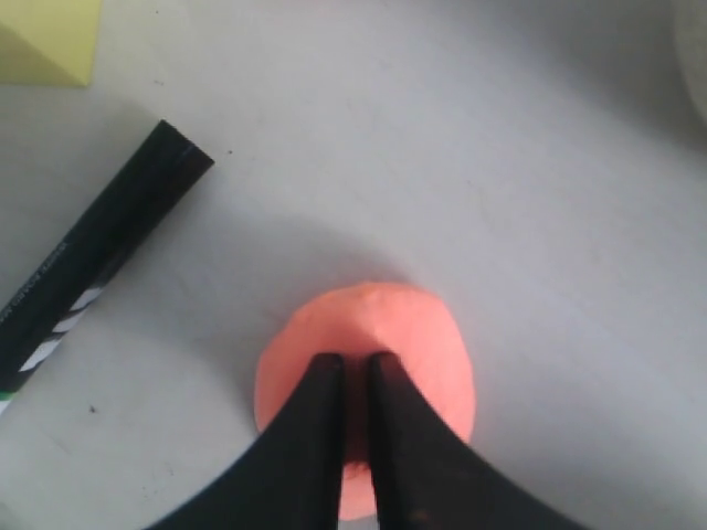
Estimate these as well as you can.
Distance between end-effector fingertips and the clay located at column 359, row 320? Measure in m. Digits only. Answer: 0.016
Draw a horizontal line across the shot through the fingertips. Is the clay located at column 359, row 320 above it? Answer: yes
